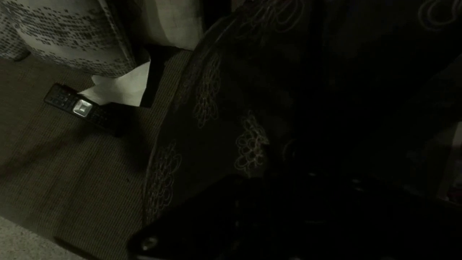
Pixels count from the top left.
**Question:** What distance is the remote control at [63, 98] from the camera at (cm)? A rough figure will do.
**Answer:** 58 centimetres

**Question:** Could you tell me how long the remote control at [63, 98] is in the real world (cm)? A rough figure will do.
**Answer:** 18 centimetres

**Question:** From this photo, how wide is the remote control at [63, 98] (cm)? A rough figure will do.
**Answer:** 4 centimetres

**Question:** How much distance lies between the pillow at [69, 30] and the remote control at [63, 98], point to point (cm)? A rough figure will do.
**Answer:** 19 centimetres

**Question:** What is the depth value of the pillow at [69, 30] (cm)? A rough figure will do.
**Answer:** 45 centimetres

